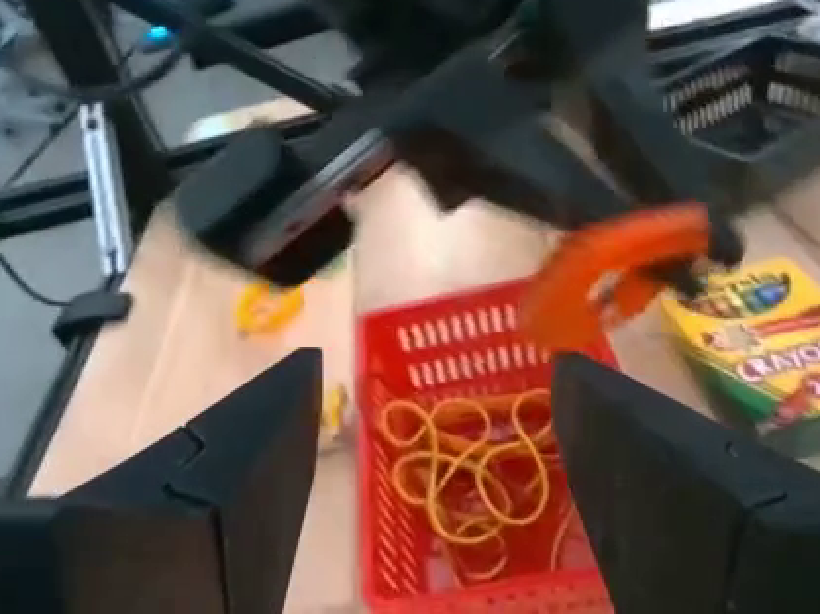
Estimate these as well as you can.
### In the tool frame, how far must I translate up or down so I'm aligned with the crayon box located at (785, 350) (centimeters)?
8.4 centimetres down.

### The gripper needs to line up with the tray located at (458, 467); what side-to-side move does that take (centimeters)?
2.2 centimetres right.

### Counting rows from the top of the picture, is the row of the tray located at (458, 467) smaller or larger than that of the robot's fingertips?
Larger.

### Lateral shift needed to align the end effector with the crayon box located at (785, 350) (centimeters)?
17.3 centimetres right.

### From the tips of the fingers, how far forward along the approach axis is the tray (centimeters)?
~14.7 centimetres.

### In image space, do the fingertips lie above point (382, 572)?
Yes.

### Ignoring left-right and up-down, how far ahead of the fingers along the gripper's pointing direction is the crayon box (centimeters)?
~16.5 centimetres.

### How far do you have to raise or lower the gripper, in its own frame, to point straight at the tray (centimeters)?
13.6 centimetres down.

